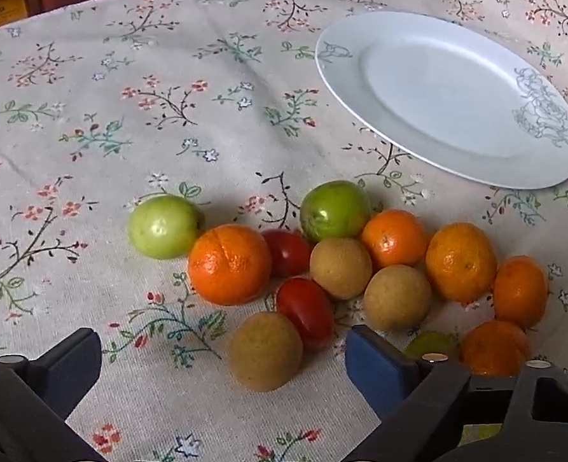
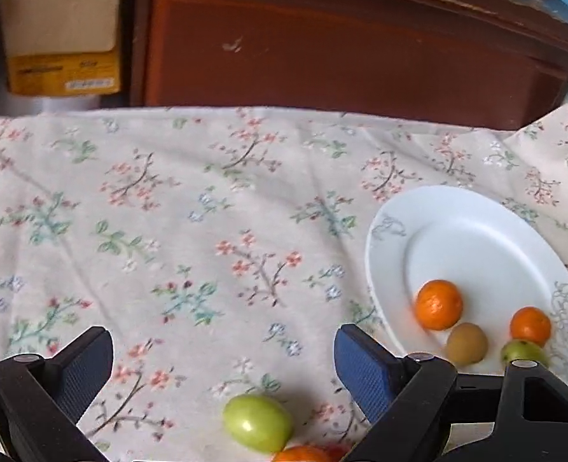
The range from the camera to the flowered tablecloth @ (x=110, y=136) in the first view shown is 256 mm.
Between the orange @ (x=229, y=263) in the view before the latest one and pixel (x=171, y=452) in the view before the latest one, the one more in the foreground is pixel (x=171, y=452) in the view before the latest one.
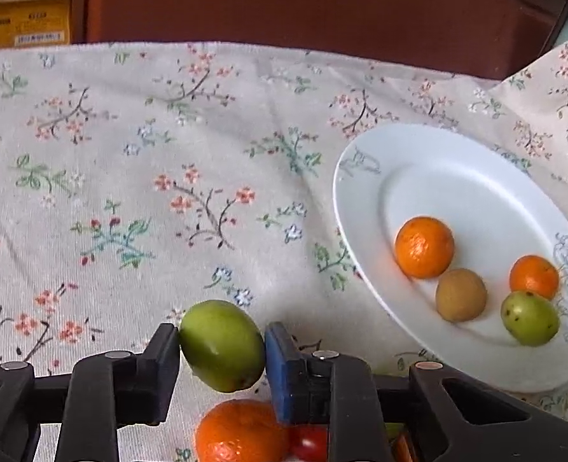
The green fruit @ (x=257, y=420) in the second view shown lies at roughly 214 mm from the camera.
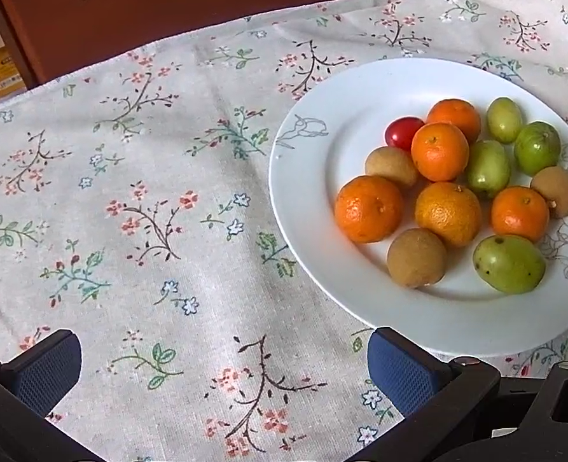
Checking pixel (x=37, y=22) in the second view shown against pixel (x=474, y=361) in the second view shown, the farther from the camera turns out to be pixel (x=37, y=22) in the second view shown.
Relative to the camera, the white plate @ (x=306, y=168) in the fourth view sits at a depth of 258 mm.
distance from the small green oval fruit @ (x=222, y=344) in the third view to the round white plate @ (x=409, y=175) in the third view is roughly 203 mm
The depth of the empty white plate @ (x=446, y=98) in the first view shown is 312 mm.
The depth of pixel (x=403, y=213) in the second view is 354 mm.
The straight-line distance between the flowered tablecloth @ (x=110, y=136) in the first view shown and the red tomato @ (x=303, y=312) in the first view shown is 155 mm.
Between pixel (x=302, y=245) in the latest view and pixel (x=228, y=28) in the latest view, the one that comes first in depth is pixel (x=302, y=245) in the latest view.
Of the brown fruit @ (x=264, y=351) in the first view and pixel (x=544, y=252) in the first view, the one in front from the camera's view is the brown fruit @ (x=264, y=351) in the first view.
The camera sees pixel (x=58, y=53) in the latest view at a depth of 310 mm.
